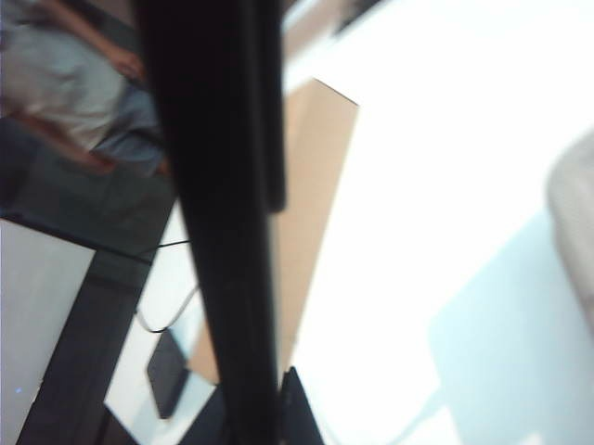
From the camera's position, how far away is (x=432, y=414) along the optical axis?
0.24 metres

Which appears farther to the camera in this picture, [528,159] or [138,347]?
[138,347]

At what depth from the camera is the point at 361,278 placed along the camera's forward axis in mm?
340

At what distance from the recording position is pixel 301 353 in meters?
0.37

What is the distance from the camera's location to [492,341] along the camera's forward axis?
231 mm

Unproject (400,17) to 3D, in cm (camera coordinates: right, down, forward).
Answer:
(10.6, -22.0, 45.7)

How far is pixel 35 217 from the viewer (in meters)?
2.77

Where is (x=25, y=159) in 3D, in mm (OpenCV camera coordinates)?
(-1832, -406, 2805)

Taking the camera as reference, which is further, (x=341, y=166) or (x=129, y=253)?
(x=129, y=253)

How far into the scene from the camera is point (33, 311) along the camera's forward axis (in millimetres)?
2567

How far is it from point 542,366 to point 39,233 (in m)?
3.04

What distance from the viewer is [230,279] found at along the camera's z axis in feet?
0.18

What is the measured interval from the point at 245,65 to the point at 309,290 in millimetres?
360

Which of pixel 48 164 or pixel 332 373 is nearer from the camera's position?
pixel 332 373

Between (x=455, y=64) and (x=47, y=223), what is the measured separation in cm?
305.5

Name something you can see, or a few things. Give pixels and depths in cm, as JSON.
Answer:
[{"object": "phone", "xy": [167, 374], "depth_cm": 58.3}]

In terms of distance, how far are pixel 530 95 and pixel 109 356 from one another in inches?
120.61

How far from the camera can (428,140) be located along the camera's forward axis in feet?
1.12
